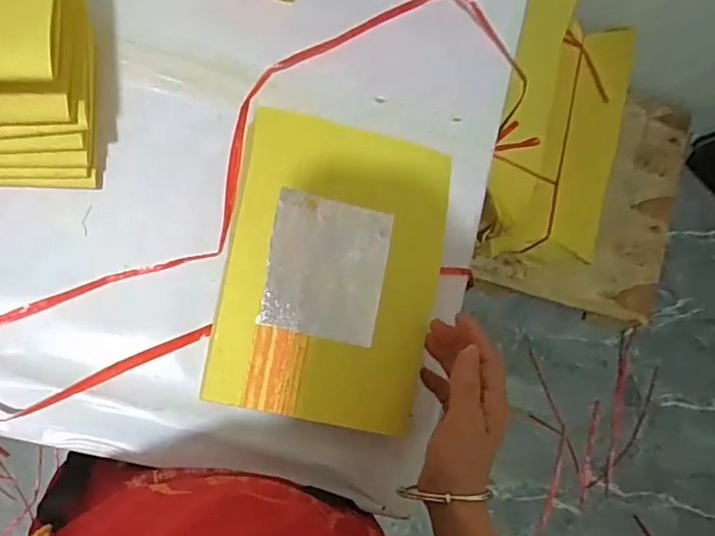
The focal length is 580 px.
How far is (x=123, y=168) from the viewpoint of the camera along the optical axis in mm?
455

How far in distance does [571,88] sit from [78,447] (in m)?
1.253

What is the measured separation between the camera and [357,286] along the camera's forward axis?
1.477 ft

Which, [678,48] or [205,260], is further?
[678,48]

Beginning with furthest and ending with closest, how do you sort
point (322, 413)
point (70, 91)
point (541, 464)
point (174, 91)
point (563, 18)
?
point (541, 464)
point (563, 18)
point (174, 91)
point (322, 413)
point (70, 91)

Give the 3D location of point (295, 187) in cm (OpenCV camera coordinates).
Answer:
(-5.0, -5.9, 44.7)

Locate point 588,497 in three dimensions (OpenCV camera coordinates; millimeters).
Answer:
(593, 615, 1592)

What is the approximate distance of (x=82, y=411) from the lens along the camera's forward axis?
1.314ft

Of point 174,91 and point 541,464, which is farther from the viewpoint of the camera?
point 541,464

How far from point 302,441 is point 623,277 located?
1294 mm

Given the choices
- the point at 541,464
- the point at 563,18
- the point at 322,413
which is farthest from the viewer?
the point at 541,464

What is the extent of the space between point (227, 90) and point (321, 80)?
0.265 feet

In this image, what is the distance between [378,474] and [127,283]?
255 millimetres

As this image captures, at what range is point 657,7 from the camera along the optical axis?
1663mm

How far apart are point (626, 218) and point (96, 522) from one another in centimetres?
151.4

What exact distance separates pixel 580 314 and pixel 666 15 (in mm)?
736

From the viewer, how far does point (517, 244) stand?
1354 mm

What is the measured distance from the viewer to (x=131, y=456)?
0.414m

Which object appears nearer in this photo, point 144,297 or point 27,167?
point 27,167

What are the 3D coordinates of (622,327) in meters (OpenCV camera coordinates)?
(0.651, 0.165, 1.614)

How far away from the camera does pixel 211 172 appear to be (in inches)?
18.71

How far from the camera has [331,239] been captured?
45.0cm

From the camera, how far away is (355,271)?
1.483 feet
